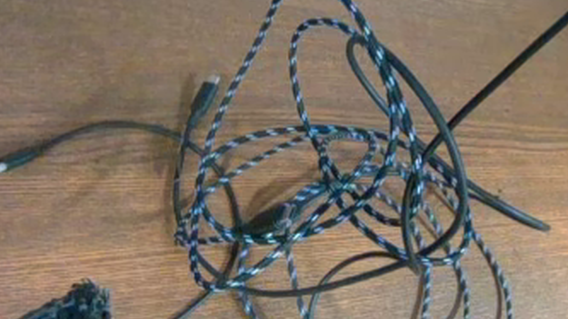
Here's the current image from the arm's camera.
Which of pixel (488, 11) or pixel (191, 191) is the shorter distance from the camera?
Pixel (191, 191).
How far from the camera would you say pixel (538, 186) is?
About 50.5 cm.
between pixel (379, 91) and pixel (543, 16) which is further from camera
Pixel (543, 16).
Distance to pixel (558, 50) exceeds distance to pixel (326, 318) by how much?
About 20.7 cm.
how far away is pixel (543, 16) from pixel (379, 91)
About 27.9 cm.
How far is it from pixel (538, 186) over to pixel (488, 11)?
About 20.4 cm.
